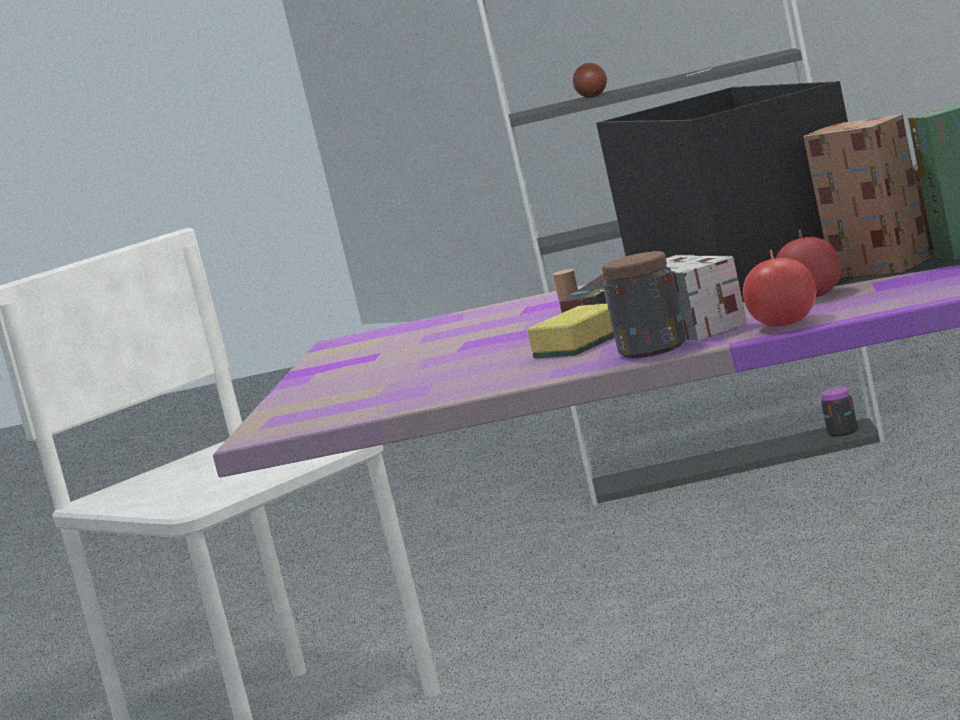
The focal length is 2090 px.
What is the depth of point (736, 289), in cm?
231.7
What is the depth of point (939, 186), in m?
2.389
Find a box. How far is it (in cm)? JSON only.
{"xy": [868, 196], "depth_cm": 240.5}
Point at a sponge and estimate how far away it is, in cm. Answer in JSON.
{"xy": [571, 332], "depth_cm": 237.5}
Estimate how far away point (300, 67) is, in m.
7.704
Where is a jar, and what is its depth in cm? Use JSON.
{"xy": [643, 305], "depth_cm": 225.9}
